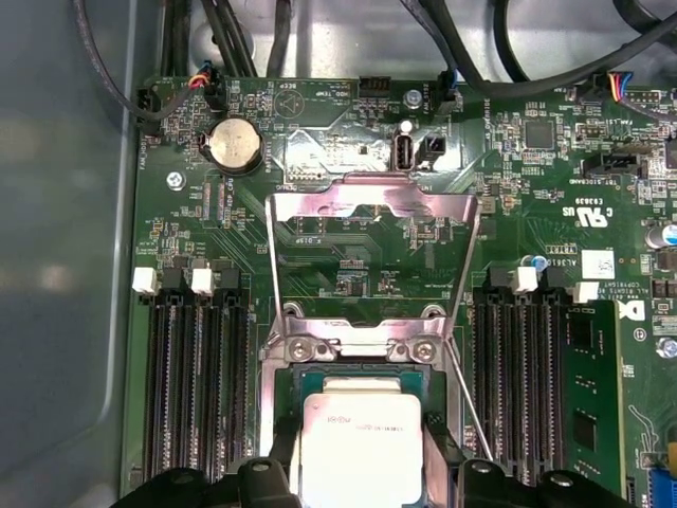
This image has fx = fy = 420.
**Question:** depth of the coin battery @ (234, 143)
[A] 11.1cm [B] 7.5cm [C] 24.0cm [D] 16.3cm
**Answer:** [D]

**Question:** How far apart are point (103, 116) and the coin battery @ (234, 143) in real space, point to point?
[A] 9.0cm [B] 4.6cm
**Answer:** [B]

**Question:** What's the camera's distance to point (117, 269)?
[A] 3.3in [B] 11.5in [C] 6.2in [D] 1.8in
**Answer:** [C]

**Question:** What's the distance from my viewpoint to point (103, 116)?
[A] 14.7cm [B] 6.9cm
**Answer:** [A]

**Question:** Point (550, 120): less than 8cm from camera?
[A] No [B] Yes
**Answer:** [A]

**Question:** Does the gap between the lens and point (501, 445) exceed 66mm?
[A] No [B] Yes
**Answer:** [B]

